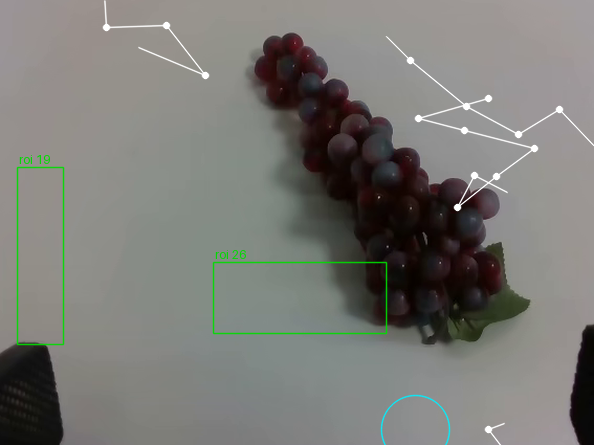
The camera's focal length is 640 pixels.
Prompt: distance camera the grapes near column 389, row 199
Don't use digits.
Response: Three hundred seventy-two millimetres.

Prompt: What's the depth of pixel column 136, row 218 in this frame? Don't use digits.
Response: Four hundred twenty-eight millimetres.

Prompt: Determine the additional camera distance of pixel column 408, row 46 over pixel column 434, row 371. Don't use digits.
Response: One hundred fifty-two millimetres.

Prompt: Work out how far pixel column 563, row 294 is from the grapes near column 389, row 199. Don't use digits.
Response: One hundred thirty-two millimetres.

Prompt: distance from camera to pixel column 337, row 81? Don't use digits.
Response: Four hundred seventy-two millimetres.

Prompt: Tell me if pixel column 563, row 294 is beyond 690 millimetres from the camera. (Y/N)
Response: N.

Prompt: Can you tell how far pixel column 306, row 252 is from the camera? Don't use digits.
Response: Four hundred seventeen millimetres.

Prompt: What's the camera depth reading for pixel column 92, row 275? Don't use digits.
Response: Four hundred four millimetres.

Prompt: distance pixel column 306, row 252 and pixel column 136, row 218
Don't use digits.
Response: One hundred sixteen millimetres.

